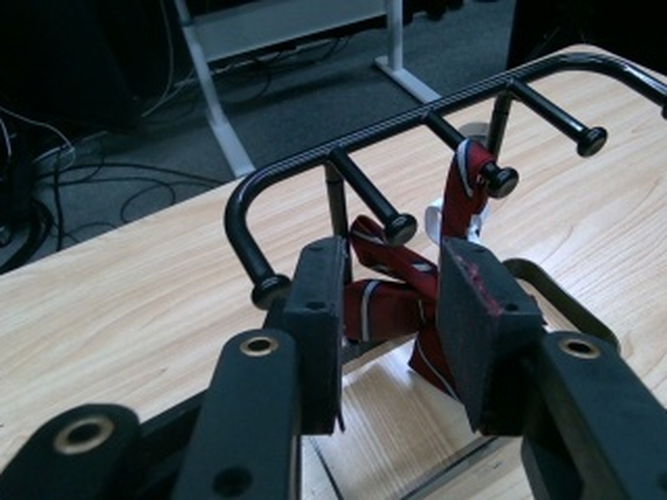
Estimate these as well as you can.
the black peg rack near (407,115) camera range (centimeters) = 18.7
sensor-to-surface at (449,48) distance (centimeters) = 190.8
